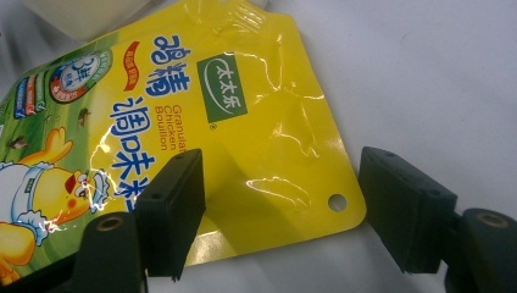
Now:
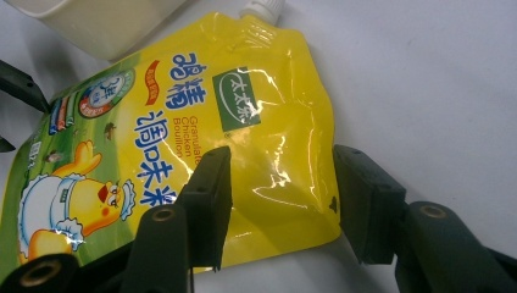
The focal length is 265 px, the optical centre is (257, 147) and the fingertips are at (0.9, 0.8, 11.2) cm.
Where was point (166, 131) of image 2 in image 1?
[148, 120]
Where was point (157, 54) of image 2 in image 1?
[137, 34]
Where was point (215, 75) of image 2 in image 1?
[199, 60]
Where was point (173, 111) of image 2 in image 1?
[155, 99]
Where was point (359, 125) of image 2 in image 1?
[350, 119]
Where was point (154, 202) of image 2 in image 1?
[129, 193]
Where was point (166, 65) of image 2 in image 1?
[147, 47]
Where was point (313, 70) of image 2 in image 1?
[304, 59]
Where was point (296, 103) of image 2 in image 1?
[285, 92]
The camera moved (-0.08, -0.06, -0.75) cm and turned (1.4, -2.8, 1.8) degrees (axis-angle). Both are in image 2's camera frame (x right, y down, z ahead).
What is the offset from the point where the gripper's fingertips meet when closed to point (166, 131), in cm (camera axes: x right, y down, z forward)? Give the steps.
Same point in image 1: (148, 120)
Lens distortion: small
Corrected for the turn = (148, 120) rotated by (-1.4, 2.8, -1.8) degrees = (162, 130)
Shift in x = 162 - 166 = -4 px, too small to triangulate
Estimated depth ≈ 13.7 cm
Right of the camera = (x - centre x) * depth / focal length = (166 - 257) * 13.7 / 265 = -4.7 cm
Down from the camera = (y - centre y) * depth / focal length = (131 - 147) * 13.7 / 265 = -0.8 cm
Offset = (right, down, depth) - fingertips = (-4.7, -0.8, 13.7) - (0.9, 0.8, 11.2) = (-5.6, -1.6, 2.5) cm
Between the fingers? no
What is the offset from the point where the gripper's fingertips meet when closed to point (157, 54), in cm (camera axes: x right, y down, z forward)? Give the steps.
Same point in image 1: (137, 34)
Lens distortion: small
Corrected for the turn = (137, 34) rotated by (-1.4, 2.8, -1.8) degrees = (150, 47)
Shift in x = 150 - 157 = -7 px, too small to triangulate
Estimated depth ≈ 16.5 cm
Right of the camera = (x - centre x) * depth / focal length = (157 - 257) * 16.5 / 265 = -6.2 cm
Down from the camera = (y - centre y) * depth / focal length = (54 - 147) * 16.5 / 265 = -5.8 cm
Offset = (right, down, depth) - fingertips = (-6.2, -5.8, 16.5) - (0.9, 0.8, 11.2) = (-7.1, -6.6, 5.3) cm
Between the fingers? no
